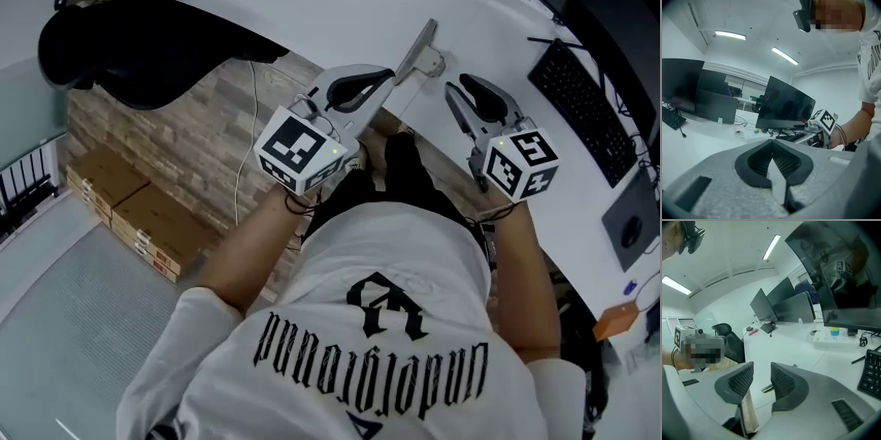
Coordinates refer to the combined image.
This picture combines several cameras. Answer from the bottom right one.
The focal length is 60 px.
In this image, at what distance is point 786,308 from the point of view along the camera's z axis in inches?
25.48

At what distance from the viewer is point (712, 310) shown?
2082 mm

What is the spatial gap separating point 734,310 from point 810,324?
287.8 centimetres

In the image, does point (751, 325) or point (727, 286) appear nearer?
point (751, 325)

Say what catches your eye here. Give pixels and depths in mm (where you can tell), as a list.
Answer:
- white power strip (835, 338)
- bar (767, 388): 210 mm

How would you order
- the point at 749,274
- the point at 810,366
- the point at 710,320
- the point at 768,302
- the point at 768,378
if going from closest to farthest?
the point at 810,366 → the point at 768,378 → the point at 768,302 → the point at 710,320 → the point at 749,274

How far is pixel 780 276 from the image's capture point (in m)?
3.29

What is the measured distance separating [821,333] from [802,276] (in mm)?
3991

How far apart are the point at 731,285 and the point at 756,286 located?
47.72 inches

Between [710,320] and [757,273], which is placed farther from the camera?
[757,273]

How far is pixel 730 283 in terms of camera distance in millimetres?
2311

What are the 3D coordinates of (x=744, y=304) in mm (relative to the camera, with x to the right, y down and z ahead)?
(-1178, -1199, 2628)

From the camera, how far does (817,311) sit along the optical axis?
0.64 meters

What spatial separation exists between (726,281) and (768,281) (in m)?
2.15

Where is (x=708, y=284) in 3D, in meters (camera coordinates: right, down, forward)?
(-2.955, -2.283, 1.868)

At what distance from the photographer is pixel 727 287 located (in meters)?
2.26

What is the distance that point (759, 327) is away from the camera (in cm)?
113.1

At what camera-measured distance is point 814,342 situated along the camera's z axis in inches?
11.75
